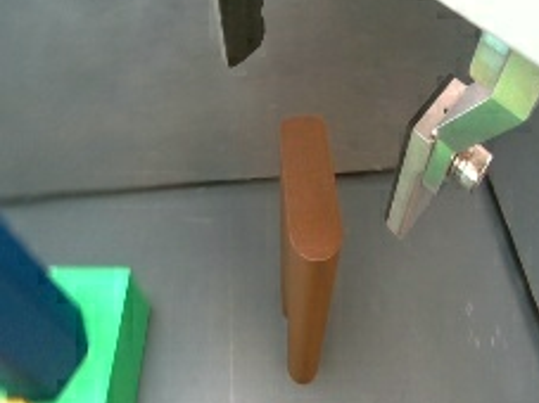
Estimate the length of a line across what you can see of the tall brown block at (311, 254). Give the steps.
Actual size ≈ 15.2 cm
Endpoints: (311, 117), (311, 380)
Apparent size = 380 - 117 = 263 px
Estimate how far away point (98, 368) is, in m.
0.230
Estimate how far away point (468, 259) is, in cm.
32.9
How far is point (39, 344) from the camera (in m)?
0.196
